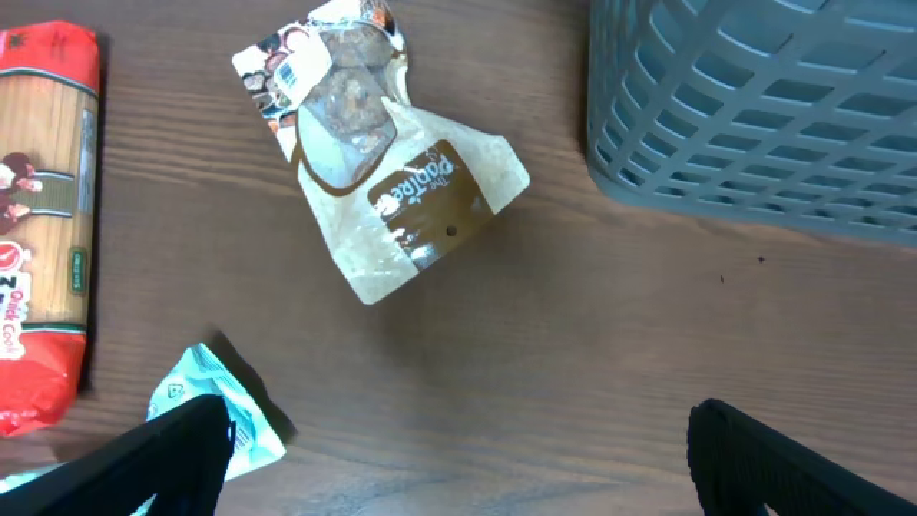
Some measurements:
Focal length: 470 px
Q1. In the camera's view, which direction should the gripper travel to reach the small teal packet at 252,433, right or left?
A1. left

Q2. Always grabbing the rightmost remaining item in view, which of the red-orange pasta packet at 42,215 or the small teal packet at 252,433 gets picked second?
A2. the red-orange pasta packet

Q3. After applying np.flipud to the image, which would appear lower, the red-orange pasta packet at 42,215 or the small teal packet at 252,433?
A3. the red-orange pasta packet

